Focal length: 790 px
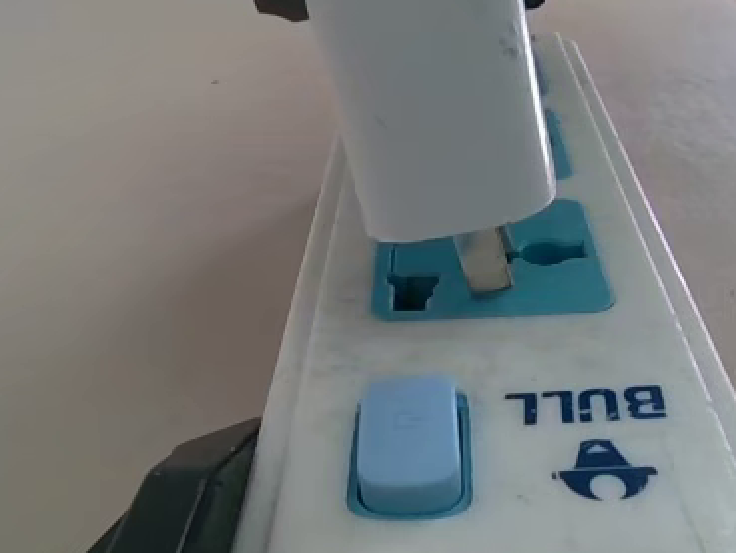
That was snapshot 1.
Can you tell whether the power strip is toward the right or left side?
right
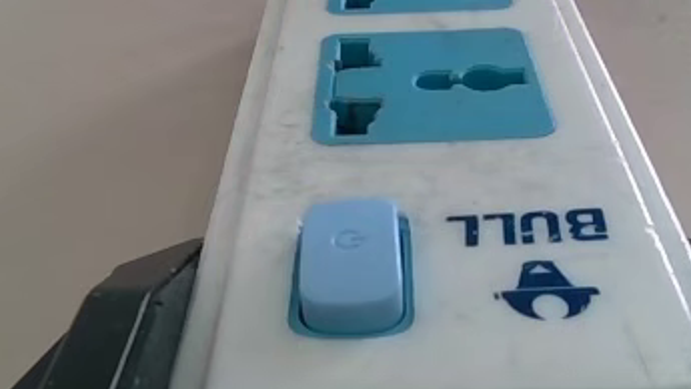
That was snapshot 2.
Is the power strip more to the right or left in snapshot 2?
right
